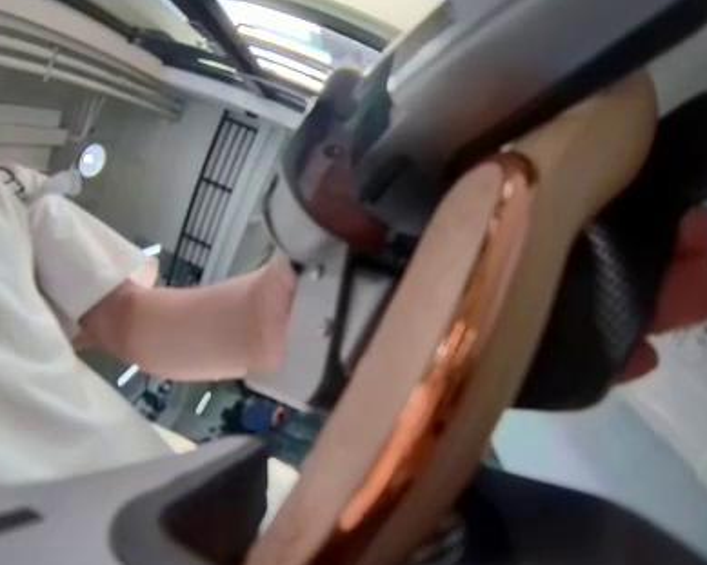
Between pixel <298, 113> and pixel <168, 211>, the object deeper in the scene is pixel <168, 211>.
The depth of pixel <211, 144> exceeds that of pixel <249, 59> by two hundred forty-two centimetres.
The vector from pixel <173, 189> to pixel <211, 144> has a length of one hundred thirty-one centimetres.
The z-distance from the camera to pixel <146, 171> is four hundred seventy-six centimetres.
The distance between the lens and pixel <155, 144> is four hundred fifty-nine centimetres.
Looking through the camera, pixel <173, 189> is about four hundred ninety-seven centimetres away.
